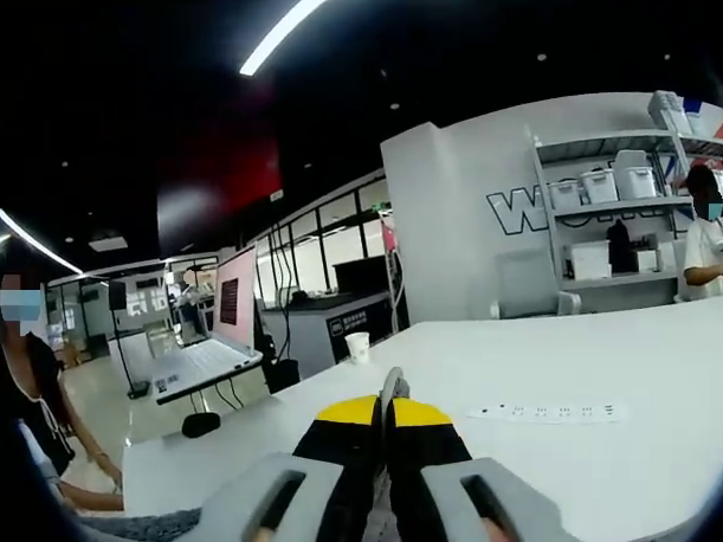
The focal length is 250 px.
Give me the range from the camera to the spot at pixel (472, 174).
~231.0 centimetres
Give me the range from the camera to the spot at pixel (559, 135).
~166.6 centimetres
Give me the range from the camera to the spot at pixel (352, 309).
~243.0 centimetres
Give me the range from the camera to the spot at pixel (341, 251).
~430.8 centimetres
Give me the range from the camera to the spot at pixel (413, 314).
~278.7 centimetres
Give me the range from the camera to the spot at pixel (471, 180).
~232.2 centimetres
